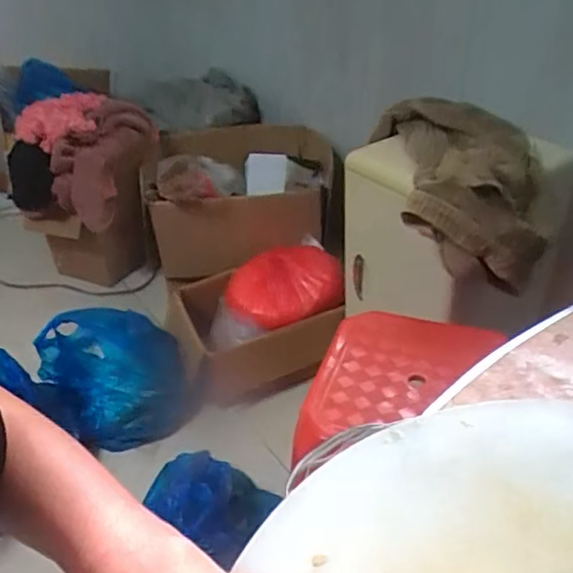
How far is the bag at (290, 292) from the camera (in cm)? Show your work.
Edges: (227, 306), (341, 264)
True size ≈ 29.7 cm
Size in pixels = √((341 - 227)² + (306 - 264)²) = 121 px
Focal length ≈ 580 px
Depth = focal length · true size / size in pixels = 580 · 29.7 / 121 = 142.4 cm
